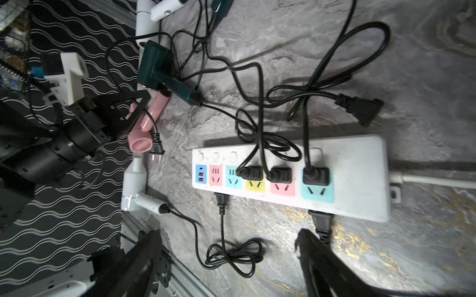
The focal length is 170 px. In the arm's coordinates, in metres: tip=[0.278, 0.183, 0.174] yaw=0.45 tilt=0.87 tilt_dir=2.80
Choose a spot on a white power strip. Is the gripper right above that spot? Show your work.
White power strip: pixel (360, 180)
Going straight down, the gripper lands at: (305, 201)
Error right in the picture: about 0.054 m
Error up in the picture: about 0.027 m
Picture right, in the arm's axes = (cos(yaw), sin(yaw)) = (cos(0.45), sin(0.45)) = (0.900, 0.435)
Picture up, in the arm's axes = (-sin(yaw), cos(yaw)) = (-0.435, 0.900)
Move = error right * picture right + error up * picture up = 0.054 * (0.900, 0.435) + 0.027 * (-0.435, 0.900) = (0.037, 0.048) m
Target = tip + move = (0.278, 0.183) + (0.037, 0.048) = (0.315, 0.231) m
Length of the move = sqrt(0.037^2 + 0.048^2) = 0.061 m
Lined up (within 0.02 m)? 0.061 >= 0.02, so no
